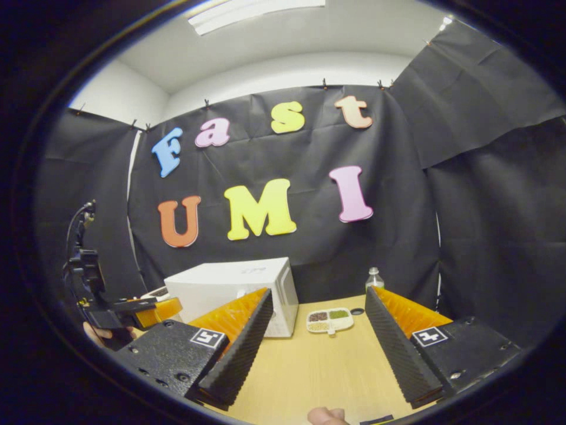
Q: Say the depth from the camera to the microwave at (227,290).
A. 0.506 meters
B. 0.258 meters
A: A.
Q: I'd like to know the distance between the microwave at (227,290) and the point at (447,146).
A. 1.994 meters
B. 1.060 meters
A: B.
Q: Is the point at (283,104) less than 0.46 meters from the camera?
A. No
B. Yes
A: A.
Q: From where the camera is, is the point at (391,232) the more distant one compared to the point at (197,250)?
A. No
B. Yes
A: A.
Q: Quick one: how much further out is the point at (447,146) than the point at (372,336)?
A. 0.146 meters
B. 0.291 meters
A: A.
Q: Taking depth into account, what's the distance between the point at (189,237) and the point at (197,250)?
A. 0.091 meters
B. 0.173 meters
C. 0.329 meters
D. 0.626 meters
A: A.
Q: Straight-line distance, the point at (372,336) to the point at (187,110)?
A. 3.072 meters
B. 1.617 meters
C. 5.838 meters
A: B.
